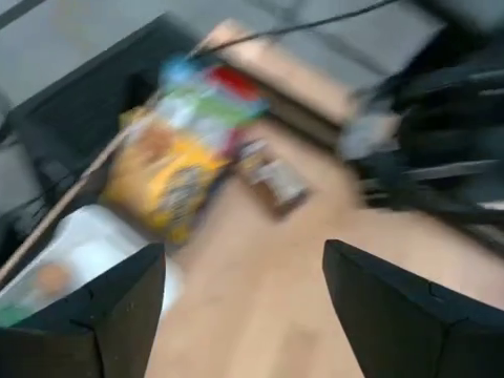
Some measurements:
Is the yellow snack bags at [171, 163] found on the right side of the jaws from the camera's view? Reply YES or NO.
NO

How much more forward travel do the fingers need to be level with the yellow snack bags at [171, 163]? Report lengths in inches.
10.8

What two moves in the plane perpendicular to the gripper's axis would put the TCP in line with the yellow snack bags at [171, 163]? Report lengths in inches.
left: 2.2 / down: 1.7

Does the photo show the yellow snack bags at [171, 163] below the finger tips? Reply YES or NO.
NO

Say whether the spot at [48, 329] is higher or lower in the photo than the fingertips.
lower

